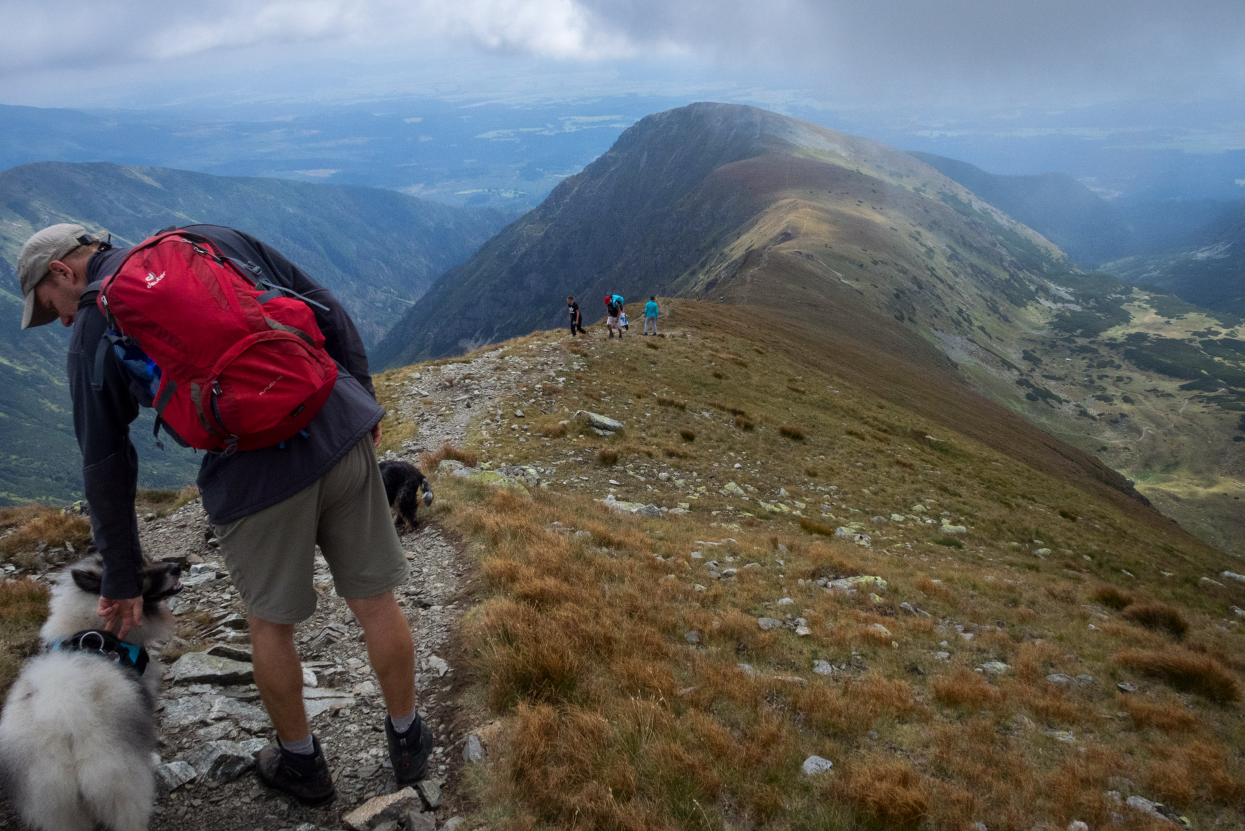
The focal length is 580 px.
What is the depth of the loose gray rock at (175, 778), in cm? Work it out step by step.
Edge pixels: (156, 790), (194, 768)
Physical span ~ 30.9 cm
Span in the image = sqrt((194 - 156)**2 + (790 - 768)**2) = 44 px
Depth = focal length * physical span / span in the image = 580 * 30.9 / 44 = 407.3 cm
